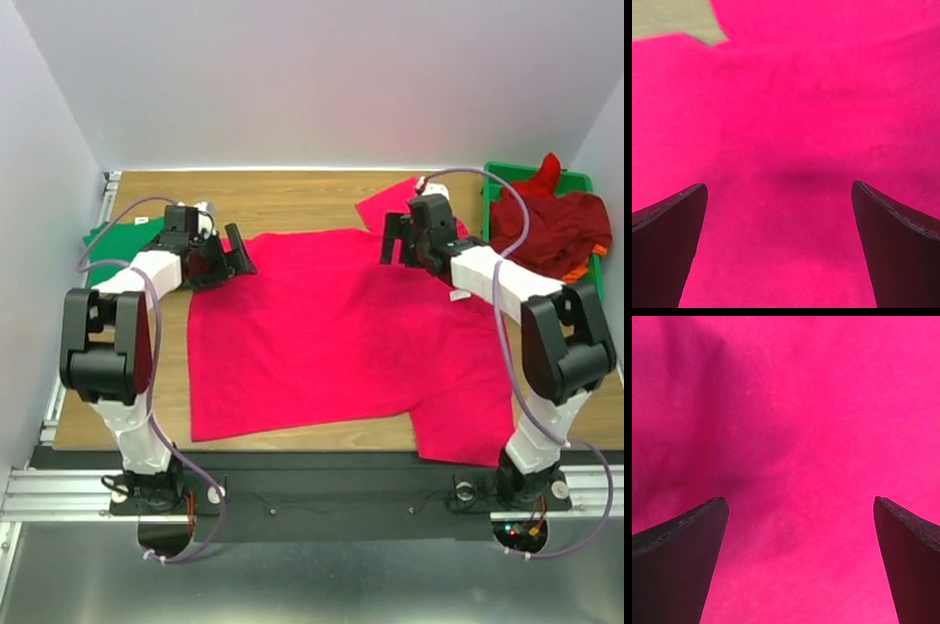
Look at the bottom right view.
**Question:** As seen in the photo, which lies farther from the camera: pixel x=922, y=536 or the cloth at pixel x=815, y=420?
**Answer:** The cloth at pixel x=815, y=420 is the more distant one.

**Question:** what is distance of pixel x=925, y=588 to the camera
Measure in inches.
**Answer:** Around 3.2 inches.

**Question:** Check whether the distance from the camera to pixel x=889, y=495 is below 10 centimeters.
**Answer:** Nope.

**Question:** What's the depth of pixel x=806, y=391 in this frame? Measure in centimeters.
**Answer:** Roughly 18.2 centimeters from the viewpoint.

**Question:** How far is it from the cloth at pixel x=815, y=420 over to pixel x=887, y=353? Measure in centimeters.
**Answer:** That's roughly 7.5 centimeters.

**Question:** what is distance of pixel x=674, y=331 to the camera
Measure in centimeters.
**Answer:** About 14.3 centimeters.

